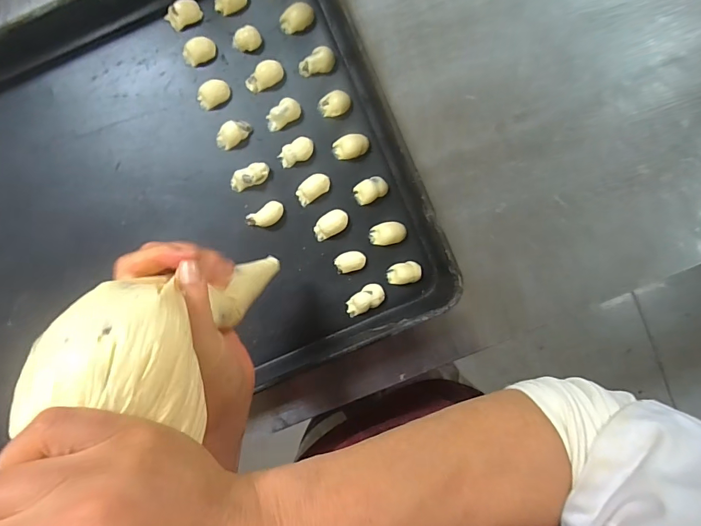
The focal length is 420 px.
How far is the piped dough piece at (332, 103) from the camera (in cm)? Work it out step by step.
Edge pixels: (318, 103), (352, 103)
True size ≈ 3.4 cm
Apparent size = 352 − 318 = 34 px
Distance from the camera = focal length × true size ÷ apparent size = 420 × 3.4 ÷ 34 = 42.0 cm
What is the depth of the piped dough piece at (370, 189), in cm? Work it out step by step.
Edge pixels: (354, 198), (386, 182)
True size ≈ 3.5 cm
Apparent size = √((386 − 354)² + (198 − 182)²) = 36 px
Distance from the camera = focal length × true size ÷ apparent size = 420 × 3.5 ÷ 36 = 40.8 cm
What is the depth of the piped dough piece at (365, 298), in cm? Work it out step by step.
Edge pixels: (346, 310), (385, 291)
True size ≈ 4.4 cm
Apparent size = √((385 − 346)² + (310 − 291)²) = 43 px
Distance from the camera = focal length × true size ÷ apparent size = 420 × 4.4 ÷ 43 = 43.0 cm
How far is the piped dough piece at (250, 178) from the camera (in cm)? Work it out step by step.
Edge pixels: (230, 183), (269, 168)
True size ≈ 4.2 cm
Apparent size = √((269 − 230)² + (183 − 168)²) = 42 px
Distance from the camera = focal length × true size ÷ apparent size = 420 × 4.2 ÷ 42 = 42.0 cm
